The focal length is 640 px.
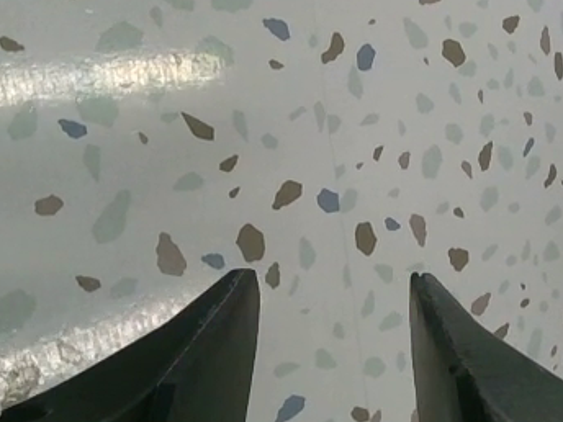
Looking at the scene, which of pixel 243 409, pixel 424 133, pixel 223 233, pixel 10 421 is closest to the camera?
pixel 10 421

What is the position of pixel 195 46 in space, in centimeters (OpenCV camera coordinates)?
(-3.8, -7.4, 28.9)

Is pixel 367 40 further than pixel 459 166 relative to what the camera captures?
No

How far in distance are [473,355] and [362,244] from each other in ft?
0.843

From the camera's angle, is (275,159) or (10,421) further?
(275,159)

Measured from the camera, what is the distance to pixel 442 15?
0.371 m

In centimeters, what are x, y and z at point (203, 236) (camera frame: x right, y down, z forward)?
(-3.4, 1.1, 29.8)

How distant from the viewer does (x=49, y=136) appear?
26.1cm

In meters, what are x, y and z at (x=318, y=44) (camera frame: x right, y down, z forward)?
(0.019, -0.085, 0.324)

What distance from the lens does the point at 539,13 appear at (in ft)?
1.381

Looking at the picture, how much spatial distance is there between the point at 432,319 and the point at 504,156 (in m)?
0.329

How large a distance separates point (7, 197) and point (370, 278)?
0.609ft

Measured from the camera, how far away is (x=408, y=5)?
0.356 metres

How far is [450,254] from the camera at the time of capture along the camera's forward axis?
386mm

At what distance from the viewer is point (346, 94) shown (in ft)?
1.103

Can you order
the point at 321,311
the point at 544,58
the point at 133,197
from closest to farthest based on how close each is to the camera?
the point at 133,197 → the point at 321,311 → the point at 544,58

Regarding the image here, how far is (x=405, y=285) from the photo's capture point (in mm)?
367

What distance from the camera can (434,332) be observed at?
102 mm

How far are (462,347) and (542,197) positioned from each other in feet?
1.230

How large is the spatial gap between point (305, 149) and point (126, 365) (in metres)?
0.239

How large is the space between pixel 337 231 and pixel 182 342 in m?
0.242

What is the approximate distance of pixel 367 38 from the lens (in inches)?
13.44

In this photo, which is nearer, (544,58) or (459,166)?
(459,166)
